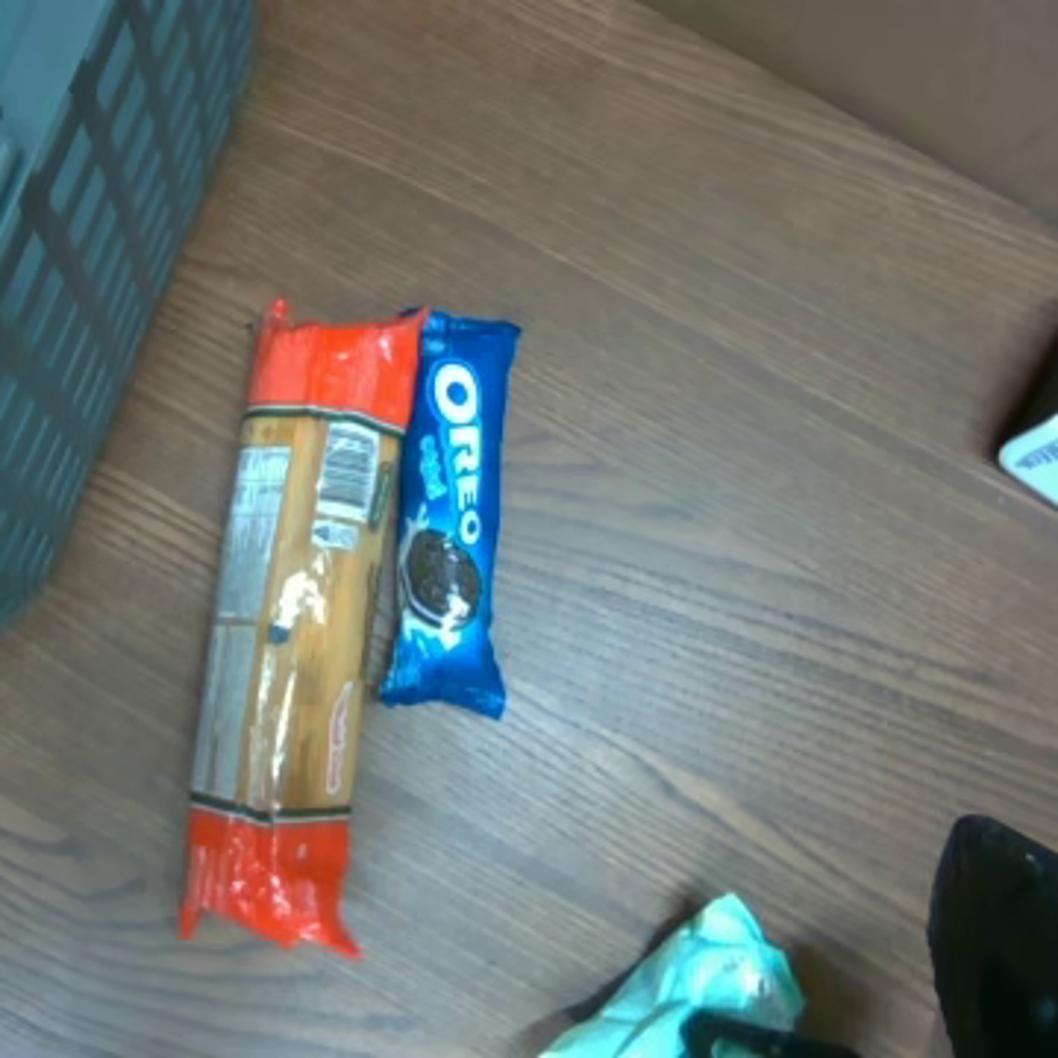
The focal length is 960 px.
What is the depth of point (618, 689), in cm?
47.9
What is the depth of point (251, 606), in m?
0.424
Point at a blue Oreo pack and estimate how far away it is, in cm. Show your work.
Position in the image: (448, 671)
Endpoints: (443, 700), (474, 322)
Apparent size = √((474 − 443)² + (700 − 322)²) = 379 px
Physical size ≈ 18.2 cm
Distance from the camera = focal length × physical size / apparent size = 960 × 18.2 / 379 = 46.1 cm
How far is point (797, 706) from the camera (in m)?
0.484
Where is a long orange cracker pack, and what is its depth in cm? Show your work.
Position in the image: (336, 371)
Endpoints: (267, 936), (330, 328)
Apparent size = √((330 − 267)² + (936 − 328)²) = 611 px
Physical size ≈ 27.1 cm
Distance from the camera = focal length × physical size / apparent size = 960 × 27.1 / 611 = 42.6 cm
